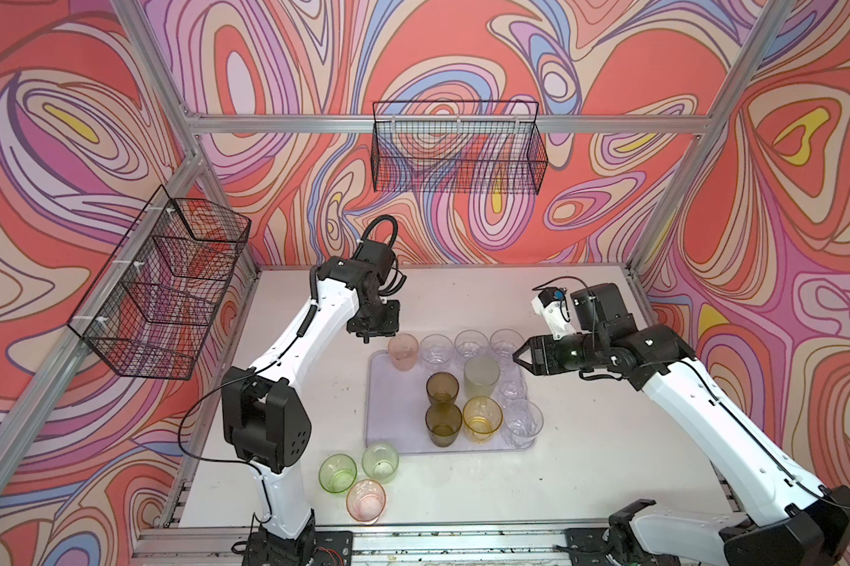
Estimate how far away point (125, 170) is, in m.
0.747
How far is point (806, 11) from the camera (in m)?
0.707
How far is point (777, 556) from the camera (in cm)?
39.9
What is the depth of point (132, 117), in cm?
76.8
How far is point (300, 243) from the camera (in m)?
1.204
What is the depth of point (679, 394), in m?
0.475
